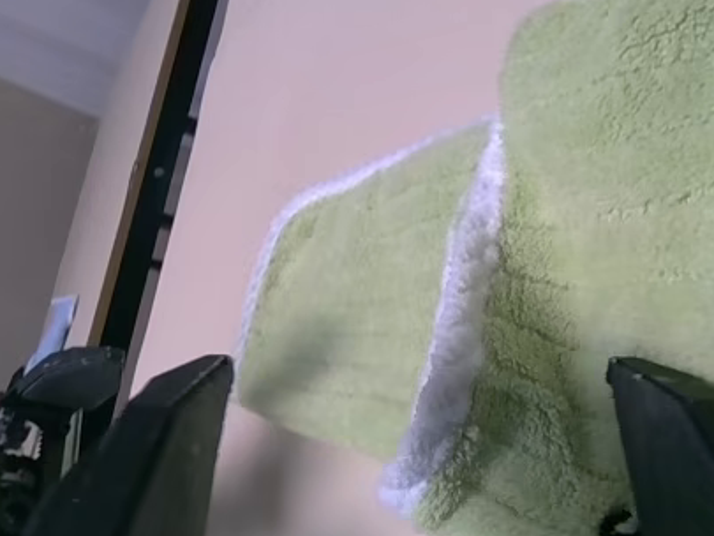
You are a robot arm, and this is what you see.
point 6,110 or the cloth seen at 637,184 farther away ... point 6,110
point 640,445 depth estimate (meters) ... 0.11
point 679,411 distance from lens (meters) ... 0.10
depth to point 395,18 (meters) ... 0.38
